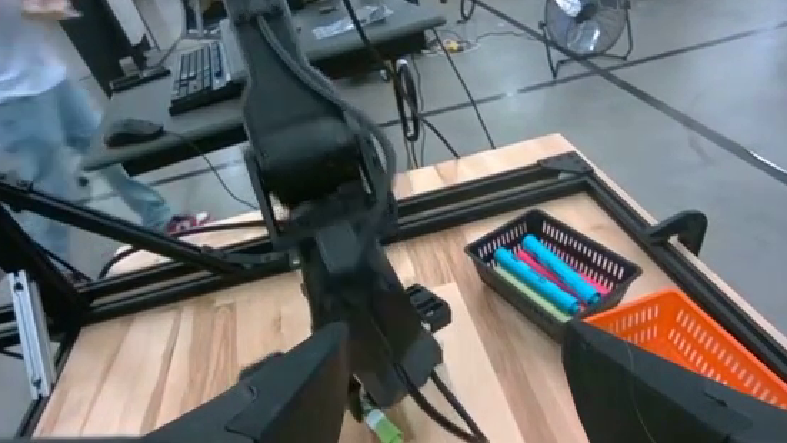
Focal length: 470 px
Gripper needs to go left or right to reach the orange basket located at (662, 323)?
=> Right!
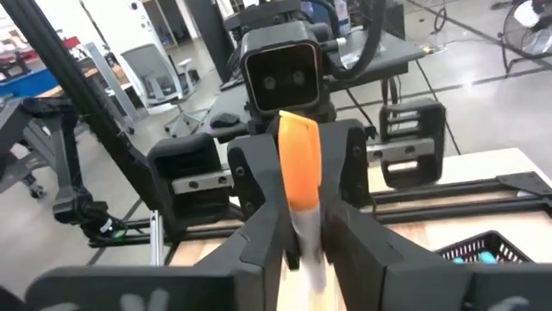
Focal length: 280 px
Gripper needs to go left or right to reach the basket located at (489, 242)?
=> Right!
